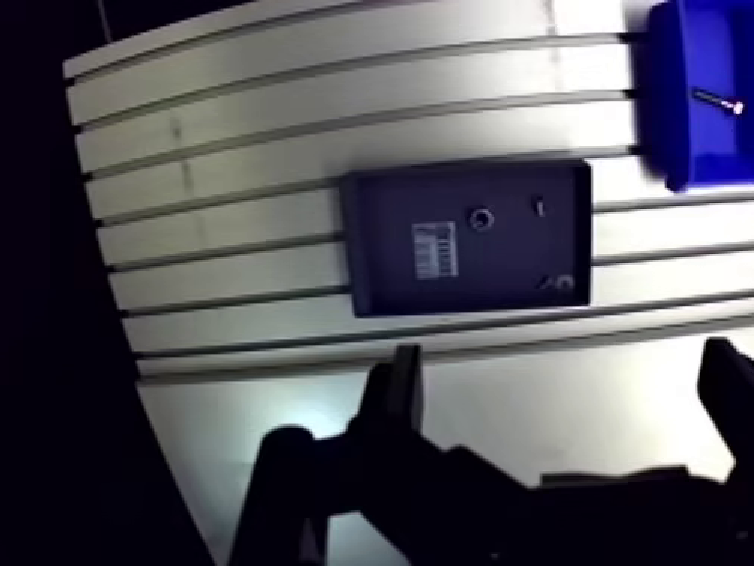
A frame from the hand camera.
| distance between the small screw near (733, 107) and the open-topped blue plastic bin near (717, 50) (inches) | 2.1 |
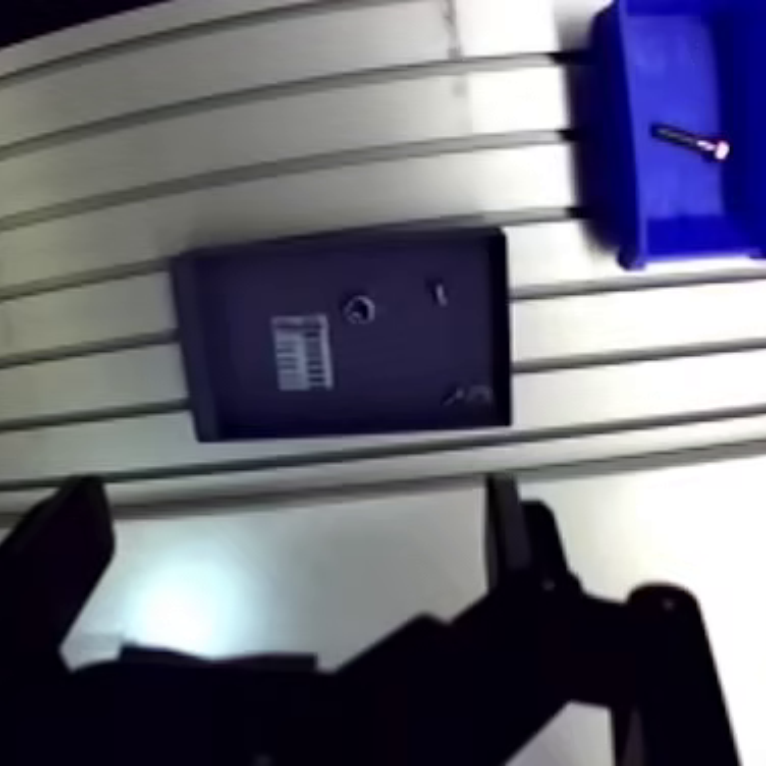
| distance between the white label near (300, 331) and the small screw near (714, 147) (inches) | 11.5 |
